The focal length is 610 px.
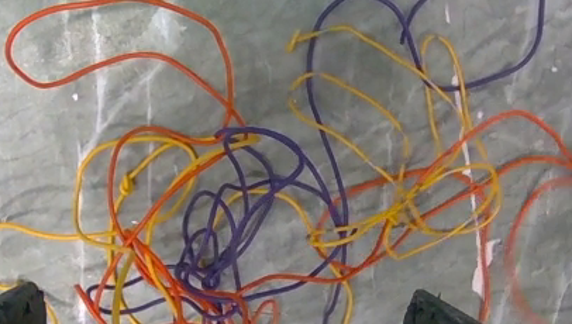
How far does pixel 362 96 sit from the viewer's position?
262 millimetres

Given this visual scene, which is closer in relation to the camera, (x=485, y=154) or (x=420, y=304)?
(x=420, y=304)

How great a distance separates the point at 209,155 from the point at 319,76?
0.184 ft

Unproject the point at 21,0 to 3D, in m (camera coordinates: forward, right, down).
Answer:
(0.236, -0.102, -0.062)

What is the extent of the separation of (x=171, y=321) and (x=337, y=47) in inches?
5.54

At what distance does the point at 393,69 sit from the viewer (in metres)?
0.262

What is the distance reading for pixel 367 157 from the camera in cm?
26.8

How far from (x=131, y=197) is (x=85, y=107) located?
4.2cm

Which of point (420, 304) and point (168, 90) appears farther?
point (168, 90)

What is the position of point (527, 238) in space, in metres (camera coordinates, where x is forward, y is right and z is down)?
(0.287, 0.112, 0.036)

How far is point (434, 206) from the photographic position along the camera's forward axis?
0.277 metres

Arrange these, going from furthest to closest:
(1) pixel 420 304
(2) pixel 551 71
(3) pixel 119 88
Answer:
1. (2) pixel 551 71
2. (3) pixel 119 88
3. (1) pixel 420 304

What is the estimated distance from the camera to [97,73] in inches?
9.67

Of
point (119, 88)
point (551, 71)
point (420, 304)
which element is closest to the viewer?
point (420, 304)

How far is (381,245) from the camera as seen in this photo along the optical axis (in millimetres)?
278

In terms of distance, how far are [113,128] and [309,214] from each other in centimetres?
9.2

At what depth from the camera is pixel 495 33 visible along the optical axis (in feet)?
0.870

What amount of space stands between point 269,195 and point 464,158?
87 millimetres

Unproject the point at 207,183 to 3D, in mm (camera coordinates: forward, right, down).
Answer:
(261, -34, 10)

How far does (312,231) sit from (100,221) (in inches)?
3.65

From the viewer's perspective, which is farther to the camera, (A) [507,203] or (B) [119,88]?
(A) [507,203]

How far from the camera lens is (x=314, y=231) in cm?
27.2

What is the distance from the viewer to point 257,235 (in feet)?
0.883
